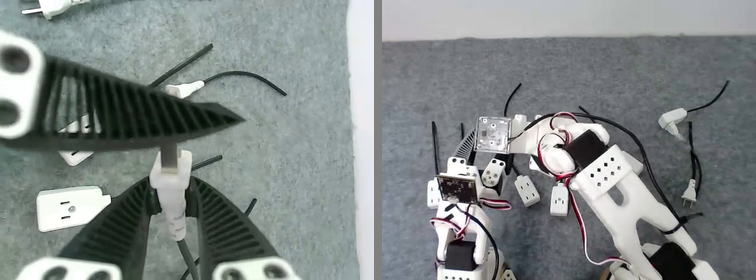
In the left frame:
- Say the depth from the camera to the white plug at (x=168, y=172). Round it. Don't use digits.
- Eleven centimetres
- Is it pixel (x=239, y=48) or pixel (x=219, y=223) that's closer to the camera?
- Pixel (x=219, y=223)
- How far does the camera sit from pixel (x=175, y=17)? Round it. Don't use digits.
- Twenty-seven centimetres
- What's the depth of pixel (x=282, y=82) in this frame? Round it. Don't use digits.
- Thirty-three centimetres
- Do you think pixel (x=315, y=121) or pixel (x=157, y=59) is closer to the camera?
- Pixel (x=157, y=59)
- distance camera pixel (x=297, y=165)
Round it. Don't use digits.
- Thirty-four centimetres
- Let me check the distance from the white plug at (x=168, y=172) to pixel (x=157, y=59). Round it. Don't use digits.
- Seventeen centimetres
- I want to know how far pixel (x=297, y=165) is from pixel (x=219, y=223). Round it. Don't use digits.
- Twenty-seven centimetres
